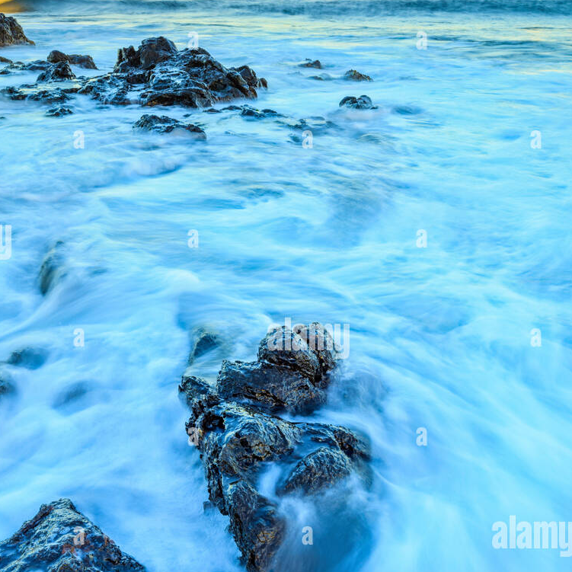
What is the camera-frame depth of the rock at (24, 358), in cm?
483.2
